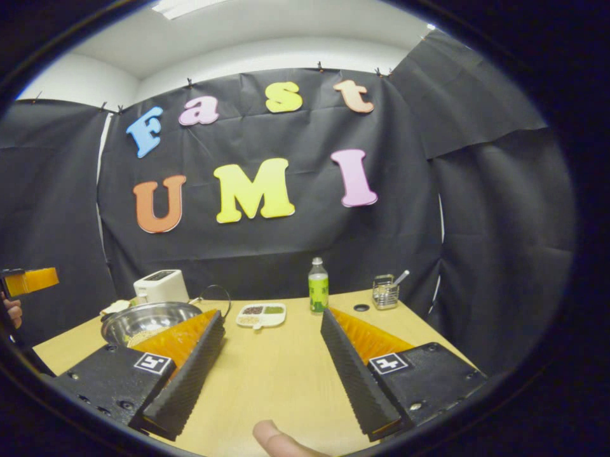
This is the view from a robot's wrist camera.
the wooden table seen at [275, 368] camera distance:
13.7 inches
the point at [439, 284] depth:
33.7 inches
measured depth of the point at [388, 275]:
26.4 inches
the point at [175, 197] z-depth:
32.7 inches
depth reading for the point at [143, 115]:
30.1 inches
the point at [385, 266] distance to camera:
35.4 inches
